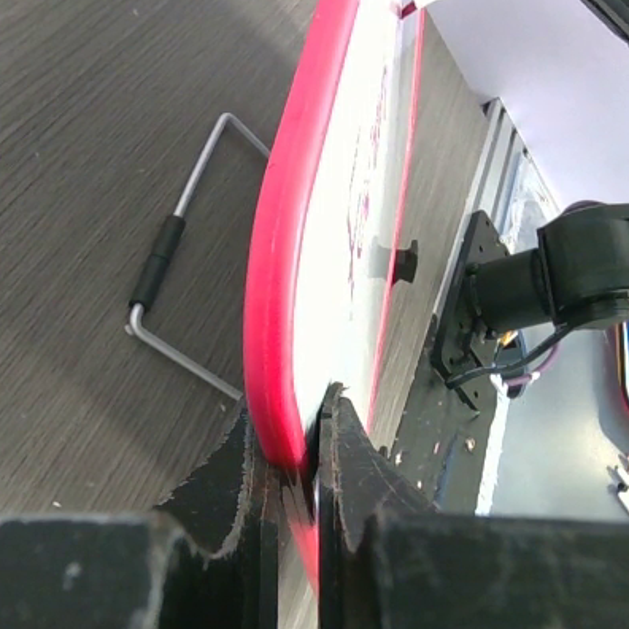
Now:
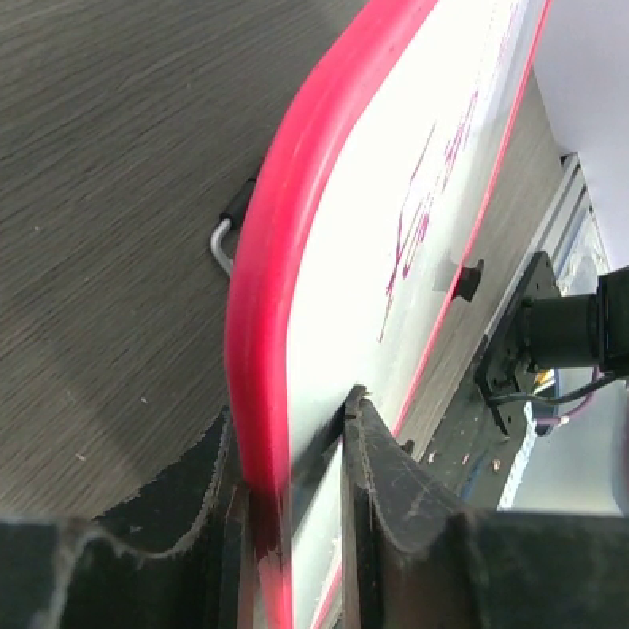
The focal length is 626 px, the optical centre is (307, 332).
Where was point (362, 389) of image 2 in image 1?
moved
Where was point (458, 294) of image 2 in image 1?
[397, 279]
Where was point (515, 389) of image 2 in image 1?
[474, 364]
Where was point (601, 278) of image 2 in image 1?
[540, 230]
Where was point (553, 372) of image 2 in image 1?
[514, 332]
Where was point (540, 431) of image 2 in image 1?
[513, 393]
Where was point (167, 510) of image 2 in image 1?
on the gripper
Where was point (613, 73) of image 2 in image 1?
[517, 11]
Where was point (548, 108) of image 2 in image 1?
[460, 59]
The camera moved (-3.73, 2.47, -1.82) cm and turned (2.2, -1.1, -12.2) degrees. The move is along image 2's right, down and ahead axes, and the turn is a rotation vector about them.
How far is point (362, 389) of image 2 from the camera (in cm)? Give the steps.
Same point in image 1: it moved, so can't triangulate
Estimated depth ≈ 14.3 cm
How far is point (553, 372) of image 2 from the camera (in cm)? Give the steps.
Same point in image 1: (514, 332)
Lens distortion: small
Corrected for the turn = (514, 332) rotated by (-2.2, 1.1, 12.2) degrees = (520, 401)
Disparity in x = 520 - 553 = -33 px
Pixels from centre = 520 - 307 = 213 px
Depth = (focal length * move right - pixels from centre * move ahead) / disparity = (626 * (-3.73) - 213 * (-1.82)) / (-33) = (-2334.98 - (-387.66)) / (-33) = -1947.32 / (-33) = 59.0 cm
